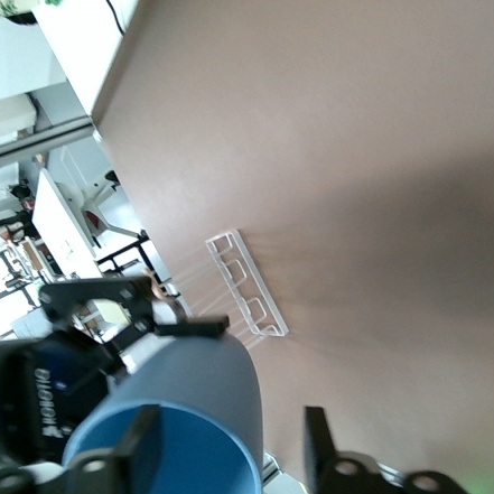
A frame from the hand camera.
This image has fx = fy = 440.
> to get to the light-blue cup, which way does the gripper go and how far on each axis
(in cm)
left: 1.4; up: 1.4; forward: 1.4
